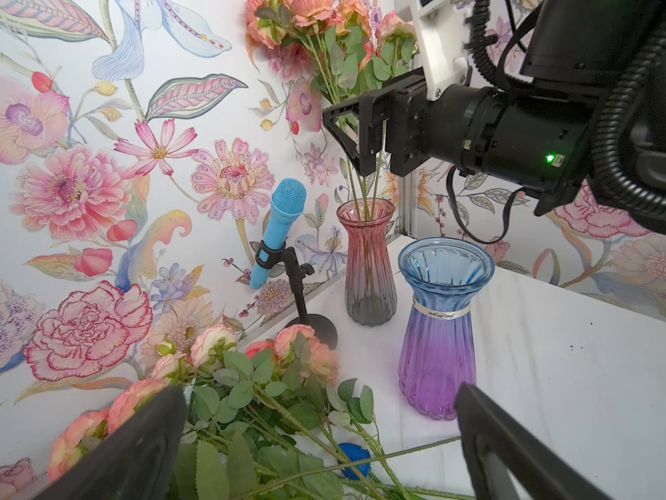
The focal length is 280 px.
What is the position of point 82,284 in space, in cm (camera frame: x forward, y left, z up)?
(37.8, 35.1, -4.5)

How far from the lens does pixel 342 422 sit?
0.358 m

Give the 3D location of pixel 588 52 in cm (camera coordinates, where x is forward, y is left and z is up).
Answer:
(15.6, -13.9, 10.1)

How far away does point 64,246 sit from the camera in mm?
354

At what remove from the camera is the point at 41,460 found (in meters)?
0.404

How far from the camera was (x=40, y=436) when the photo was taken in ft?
1.297

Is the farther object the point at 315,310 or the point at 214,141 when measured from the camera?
the point at 315,310

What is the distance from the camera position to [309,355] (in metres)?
0.428

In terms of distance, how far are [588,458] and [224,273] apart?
56.6 cm

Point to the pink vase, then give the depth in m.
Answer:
(367,259), 0.496 m

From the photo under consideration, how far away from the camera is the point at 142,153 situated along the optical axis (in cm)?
38.2

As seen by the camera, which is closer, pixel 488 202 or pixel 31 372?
pixel 31 372

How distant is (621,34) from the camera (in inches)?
5.81

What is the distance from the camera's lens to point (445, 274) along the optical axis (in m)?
0.353

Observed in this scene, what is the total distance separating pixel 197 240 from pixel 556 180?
470 mm

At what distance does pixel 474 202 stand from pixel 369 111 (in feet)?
1.953

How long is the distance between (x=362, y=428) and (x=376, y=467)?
0.044m

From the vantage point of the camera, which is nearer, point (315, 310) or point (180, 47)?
point (180, 47)
